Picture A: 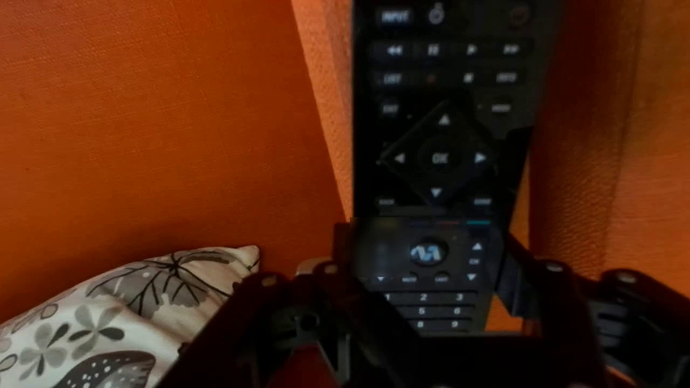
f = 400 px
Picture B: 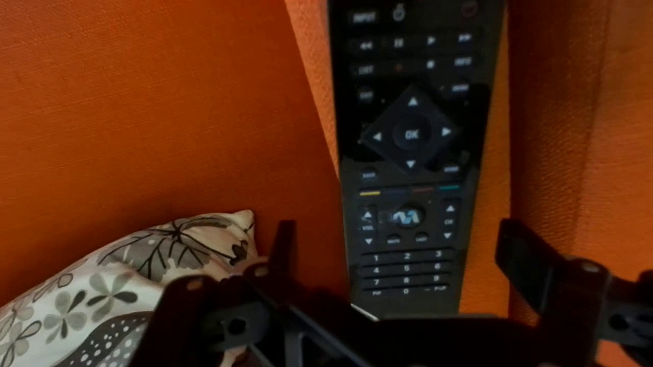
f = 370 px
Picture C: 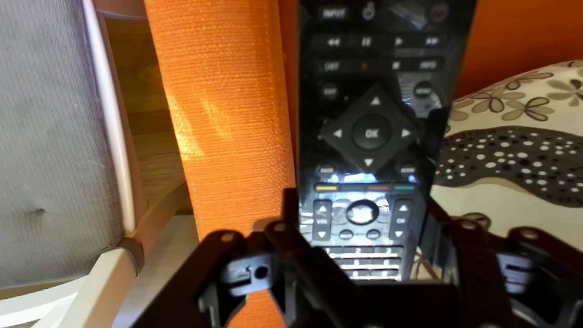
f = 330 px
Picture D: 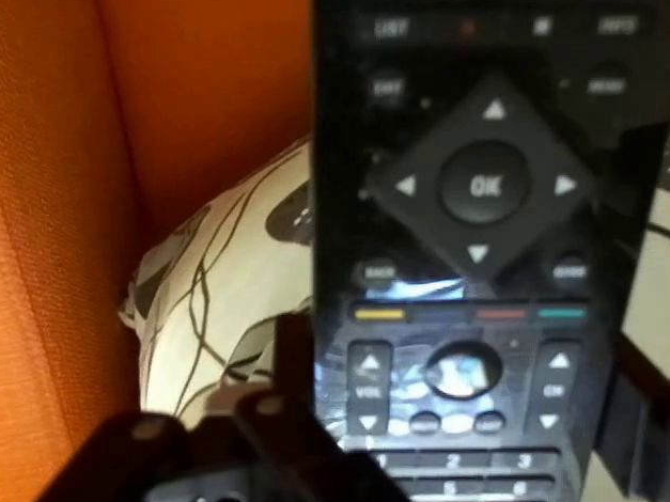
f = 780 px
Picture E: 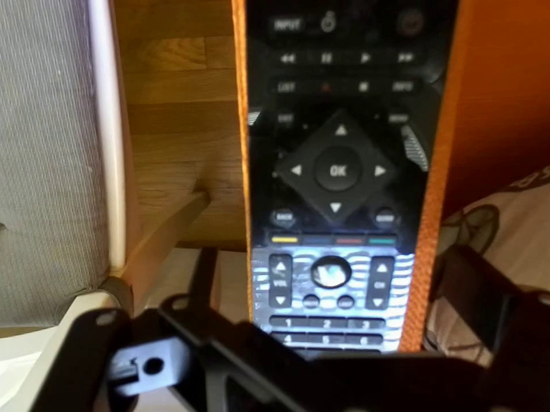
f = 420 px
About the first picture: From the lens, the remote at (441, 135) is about 0.124 metres away.
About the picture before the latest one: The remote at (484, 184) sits 0.123 metres from the camera.
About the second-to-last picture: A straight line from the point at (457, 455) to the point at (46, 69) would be 0.306 metres long.
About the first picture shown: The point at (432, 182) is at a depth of 0.132 metres.
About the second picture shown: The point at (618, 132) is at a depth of 0.177 metres.
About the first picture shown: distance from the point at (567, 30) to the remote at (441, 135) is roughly 0.088 metres
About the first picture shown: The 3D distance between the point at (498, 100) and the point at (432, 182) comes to 0.032 metres.
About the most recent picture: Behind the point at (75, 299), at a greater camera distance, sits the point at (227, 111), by 0.428 metres.
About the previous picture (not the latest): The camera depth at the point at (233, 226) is 0.391 metres.
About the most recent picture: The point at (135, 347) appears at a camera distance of 0.105 metres.
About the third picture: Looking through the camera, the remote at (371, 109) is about 0.122 metres away.
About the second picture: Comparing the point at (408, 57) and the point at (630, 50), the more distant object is the point at (630, 50).
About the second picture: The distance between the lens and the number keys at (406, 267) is 0.176 metres.
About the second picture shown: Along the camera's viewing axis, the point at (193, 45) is 0.330 metres out.
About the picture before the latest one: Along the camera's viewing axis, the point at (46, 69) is 0.374 metres out.
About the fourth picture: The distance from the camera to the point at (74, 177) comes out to 0.398 metres.
